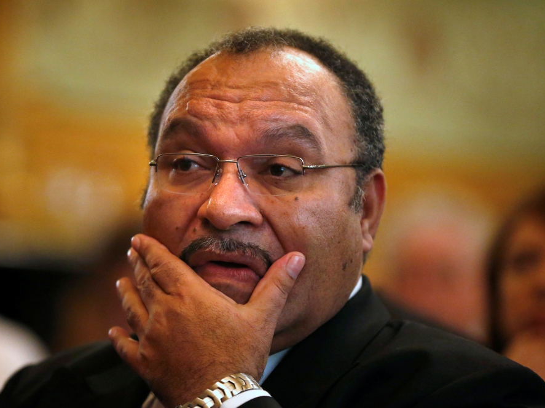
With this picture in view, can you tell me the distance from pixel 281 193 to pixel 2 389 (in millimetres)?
1576

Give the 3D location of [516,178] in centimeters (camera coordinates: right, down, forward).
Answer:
(243, -26, 552)

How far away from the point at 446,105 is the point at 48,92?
4417mm

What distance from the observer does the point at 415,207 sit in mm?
5542

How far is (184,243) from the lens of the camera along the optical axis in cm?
183

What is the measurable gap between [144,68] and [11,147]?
1.75 meters

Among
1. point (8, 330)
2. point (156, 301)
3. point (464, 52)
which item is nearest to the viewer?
point (156, 301)

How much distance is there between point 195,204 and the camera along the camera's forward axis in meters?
1.86

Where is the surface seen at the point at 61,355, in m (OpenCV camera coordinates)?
(-0.97, 0.70, 2.51)

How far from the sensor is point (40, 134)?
6.17 metres

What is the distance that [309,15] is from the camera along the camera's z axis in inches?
237

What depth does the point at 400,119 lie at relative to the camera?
5.83 m

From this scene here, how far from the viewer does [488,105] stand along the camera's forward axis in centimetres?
563

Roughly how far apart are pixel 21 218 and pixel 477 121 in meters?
4.99

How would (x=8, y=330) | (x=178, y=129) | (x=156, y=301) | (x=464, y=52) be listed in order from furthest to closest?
(x=464, y=52)
(x=8, y=330)
(x=178, y=129)
(x=156, y=301)

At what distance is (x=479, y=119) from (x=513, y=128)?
1.11 feet

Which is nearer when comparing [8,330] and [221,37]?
[221,37]

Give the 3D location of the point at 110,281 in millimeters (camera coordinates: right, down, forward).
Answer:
(-1504, 718, 5046)

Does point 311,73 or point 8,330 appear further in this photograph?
point 8,330

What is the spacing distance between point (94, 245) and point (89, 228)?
0.21 metres

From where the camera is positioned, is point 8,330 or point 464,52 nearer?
point 8,330

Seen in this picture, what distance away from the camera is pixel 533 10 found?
215 inches

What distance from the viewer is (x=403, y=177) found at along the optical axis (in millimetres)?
5724
